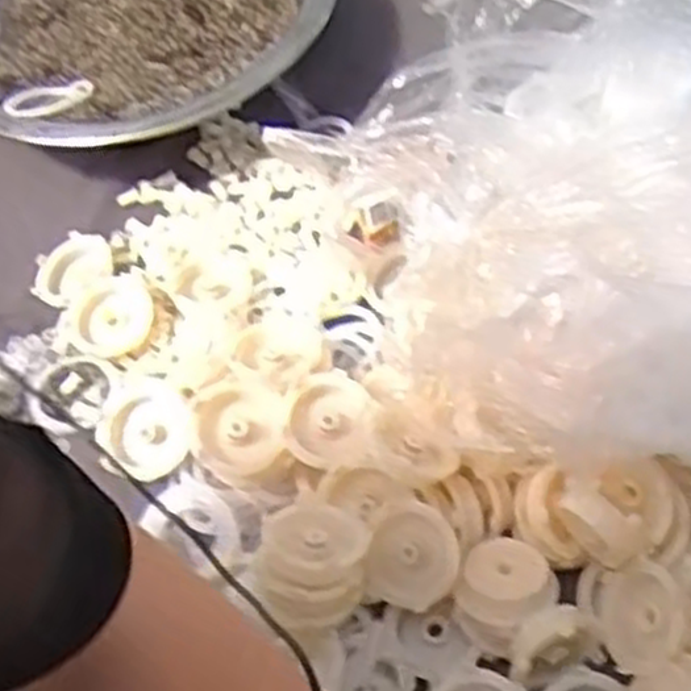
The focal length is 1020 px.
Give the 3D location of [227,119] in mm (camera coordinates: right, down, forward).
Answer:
(-91, -173, 779)

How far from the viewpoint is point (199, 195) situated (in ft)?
2.490

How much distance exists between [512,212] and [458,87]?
0.491 feet

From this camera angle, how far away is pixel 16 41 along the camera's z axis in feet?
2.765

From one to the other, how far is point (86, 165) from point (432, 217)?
0.309 m

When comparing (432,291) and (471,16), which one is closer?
(432,291)

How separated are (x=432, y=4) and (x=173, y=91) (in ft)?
0.653

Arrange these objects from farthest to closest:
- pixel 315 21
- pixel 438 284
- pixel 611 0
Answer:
pixel 315 21
pixel 611 0
pixel 438 284

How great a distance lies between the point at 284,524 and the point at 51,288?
26.6cm

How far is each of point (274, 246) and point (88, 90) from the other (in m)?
0.190

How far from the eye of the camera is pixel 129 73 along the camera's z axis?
2.520ft

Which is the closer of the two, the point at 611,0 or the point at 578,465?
the point at 578,465

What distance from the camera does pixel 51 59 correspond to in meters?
0.810

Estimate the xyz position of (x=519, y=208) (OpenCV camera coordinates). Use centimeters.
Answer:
(9.9, -7.8, 57.5)

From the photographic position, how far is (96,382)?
0.666 m

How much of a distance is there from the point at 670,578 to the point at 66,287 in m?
0.422

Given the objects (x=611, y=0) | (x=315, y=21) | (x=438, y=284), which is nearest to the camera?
(x=438, y=284)

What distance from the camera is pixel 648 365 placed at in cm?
48.1

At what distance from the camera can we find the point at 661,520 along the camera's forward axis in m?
0.538

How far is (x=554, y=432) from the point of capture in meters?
0.524

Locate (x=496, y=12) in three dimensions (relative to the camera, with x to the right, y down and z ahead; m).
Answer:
(0.106, -0.234, 0.697)

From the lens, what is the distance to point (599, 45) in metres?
0.689

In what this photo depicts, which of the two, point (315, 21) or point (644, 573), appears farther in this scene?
point (315, 21)
